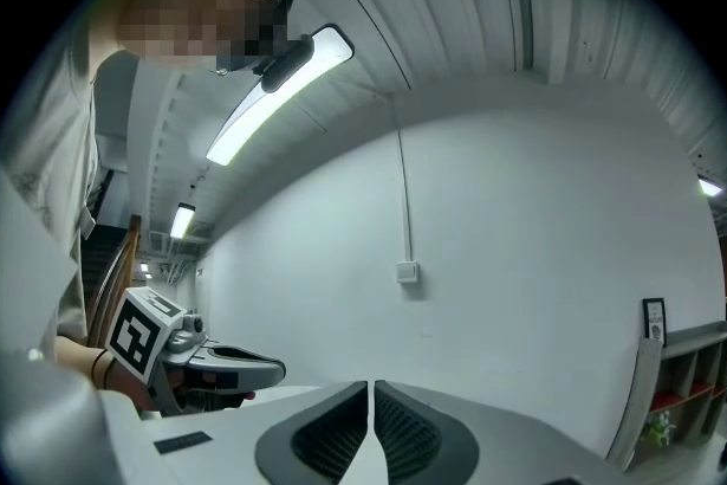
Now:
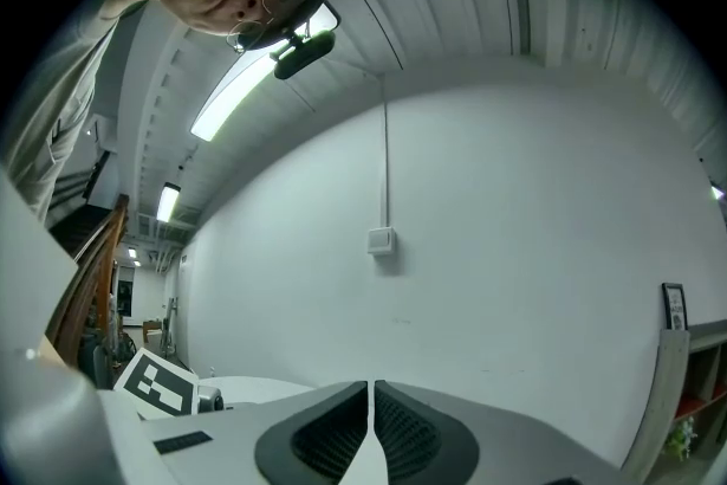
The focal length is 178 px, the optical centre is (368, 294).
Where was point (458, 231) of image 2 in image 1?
[468, 262]
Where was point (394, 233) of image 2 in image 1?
[418, 265]
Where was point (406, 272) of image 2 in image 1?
[428, 297]
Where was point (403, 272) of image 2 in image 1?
[426, 297]
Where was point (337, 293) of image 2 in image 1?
[369, 313]
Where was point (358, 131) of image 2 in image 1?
[374, 159]
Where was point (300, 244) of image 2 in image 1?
[330, 268]
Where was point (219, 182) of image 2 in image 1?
[230, 198]
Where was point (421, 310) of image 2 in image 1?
[440, 326]
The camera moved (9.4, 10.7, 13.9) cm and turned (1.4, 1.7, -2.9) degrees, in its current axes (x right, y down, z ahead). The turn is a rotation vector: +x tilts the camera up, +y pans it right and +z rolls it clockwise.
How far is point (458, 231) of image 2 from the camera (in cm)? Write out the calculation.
Same point in image 1: (468, 262)
Lens distortion: too large to triangulate
Depth ≈ 49.3 cm
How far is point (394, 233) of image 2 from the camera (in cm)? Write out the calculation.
Same point in image 1: (418, 265)
Lens distortion: small
With the camera's turn undone = (418, 265) rotated by (-1.4, -1.7, 2.9) degrees = (413, 272)
Shift in y = 272 − 233 = 39 px
Pixels from centre = 272 − 294 = -22 px
Depth = (focal length × move down − pixels from centre × move ahead) ÷ shift = (178 × 10.7 − (-22) × 13.9) ÷ 39 = (1904.6 − (-305.8)) ÷ 39 = 2210.4 ÷ 39 = 56.7 cm
